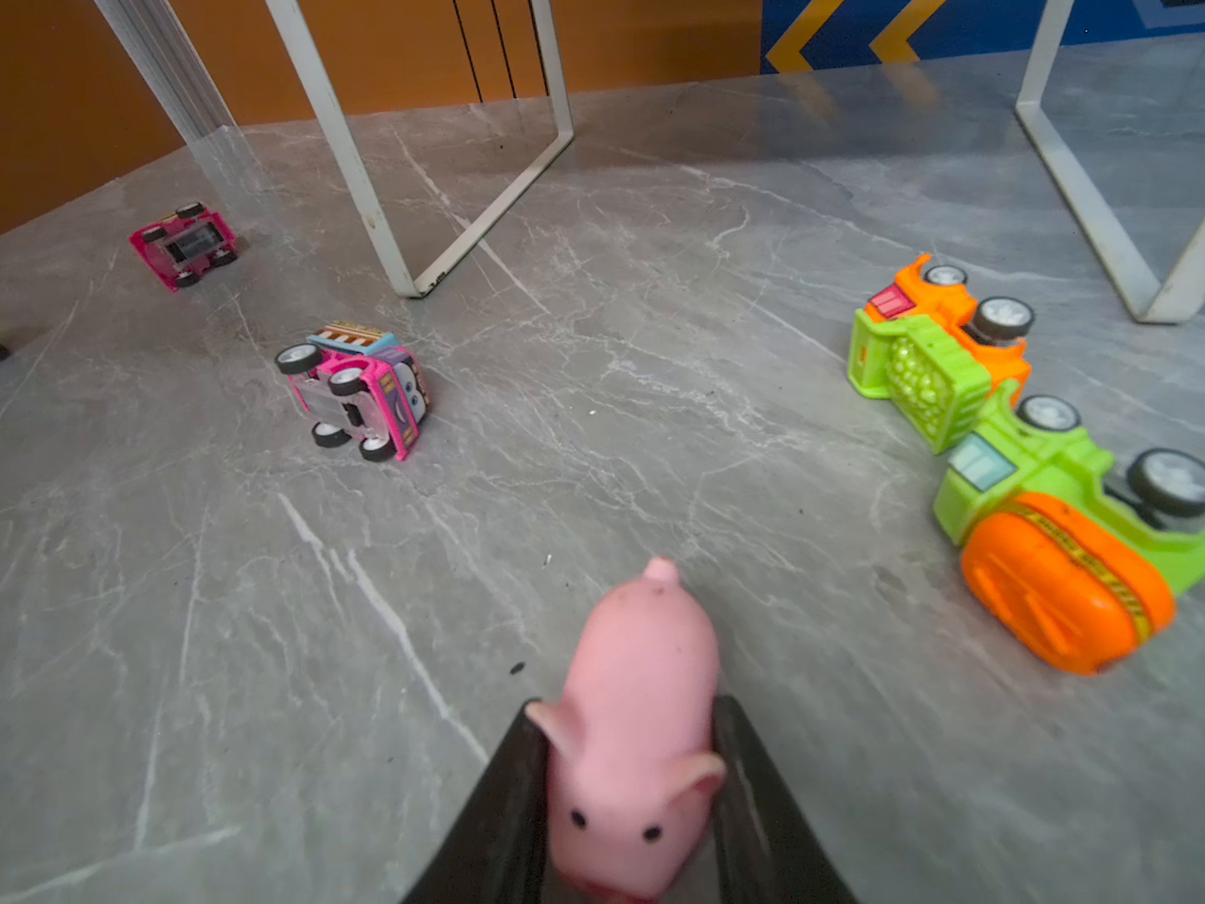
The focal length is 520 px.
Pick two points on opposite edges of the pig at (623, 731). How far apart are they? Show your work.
Actual span ≈ 2.7 cm
Opposite edges: (546, 736), (710, 726)
Span in pixels = sqrt((710 - 546)^2 + (736 - 726)^2) = 164 px
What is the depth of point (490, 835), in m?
0.064
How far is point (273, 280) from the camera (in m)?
0.279
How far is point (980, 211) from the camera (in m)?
0.226
